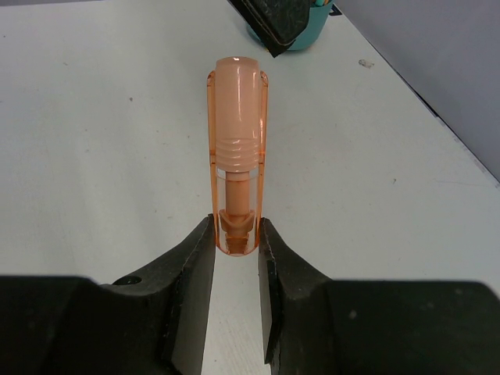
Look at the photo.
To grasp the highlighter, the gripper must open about 0.024m.
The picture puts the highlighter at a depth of 0.126m.
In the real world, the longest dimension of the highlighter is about 0.087m.
